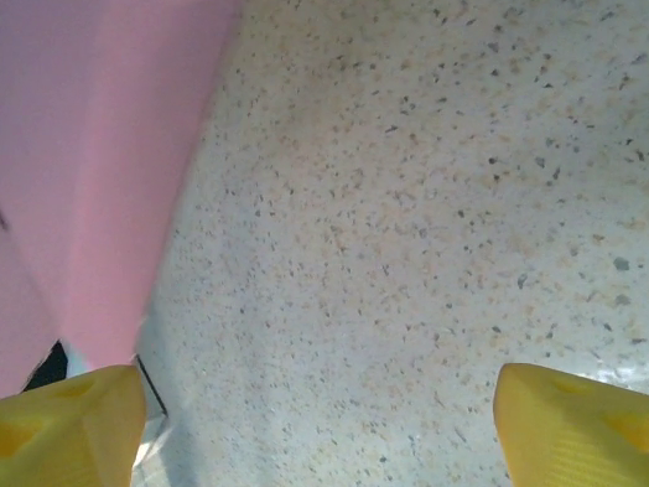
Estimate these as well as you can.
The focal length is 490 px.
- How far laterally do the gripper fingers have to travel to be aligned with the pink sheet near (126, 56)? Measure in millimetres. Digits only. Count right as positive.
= -39
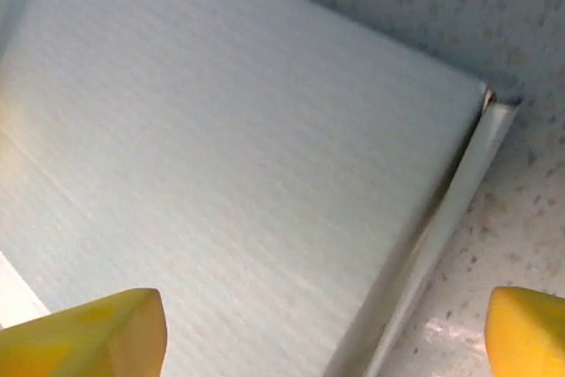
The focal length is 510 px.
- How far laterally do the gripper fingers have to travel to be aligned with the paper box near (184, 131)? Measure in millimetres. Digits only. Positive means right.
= -41
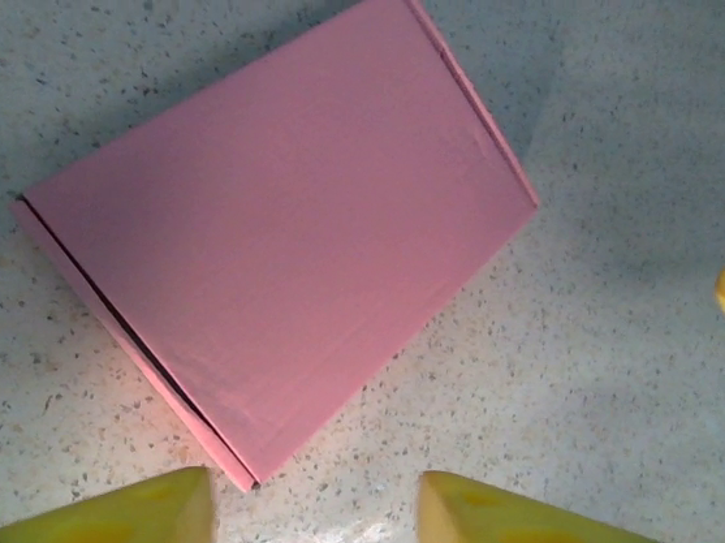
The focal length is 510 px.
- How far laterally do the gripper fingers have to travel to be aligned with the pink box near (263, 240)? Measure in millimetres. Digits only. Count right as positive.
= -21
